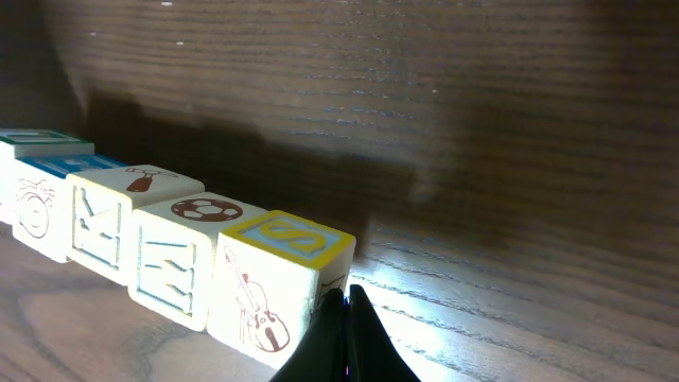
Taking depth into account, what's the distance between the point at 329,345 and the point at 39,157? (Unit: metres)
0.134 metres

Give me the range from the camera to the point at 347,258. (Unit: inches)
3.9 inches

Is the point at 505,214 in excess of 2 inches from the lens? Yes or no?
yes

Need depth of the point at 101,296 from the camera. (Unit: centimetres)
17.5 centimetres

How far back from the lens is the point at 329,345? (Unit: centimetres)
6.5 centimetres

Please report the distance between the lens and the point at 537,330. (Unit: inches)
4.4 inches

